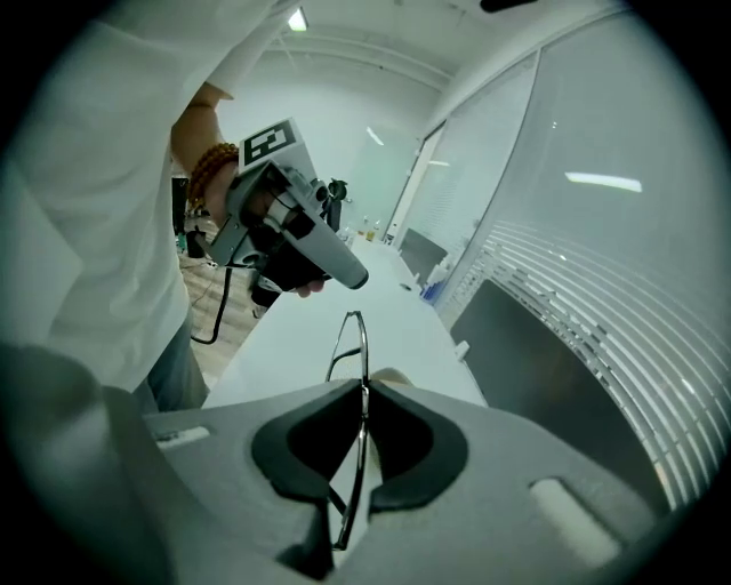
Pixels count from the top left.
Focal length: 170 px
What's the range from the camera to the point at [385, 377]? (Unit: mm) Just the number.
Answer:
290
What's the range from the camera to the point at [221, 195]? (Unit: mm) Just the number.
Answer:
134
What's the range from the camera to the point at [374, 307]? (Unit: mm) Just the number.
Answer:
584
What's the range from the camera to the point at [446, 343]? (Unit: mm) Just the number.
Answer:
546
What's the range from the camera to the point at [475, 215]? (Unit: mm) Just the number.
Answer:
639
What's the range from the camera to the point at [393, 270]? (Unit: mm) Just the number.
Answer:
1009
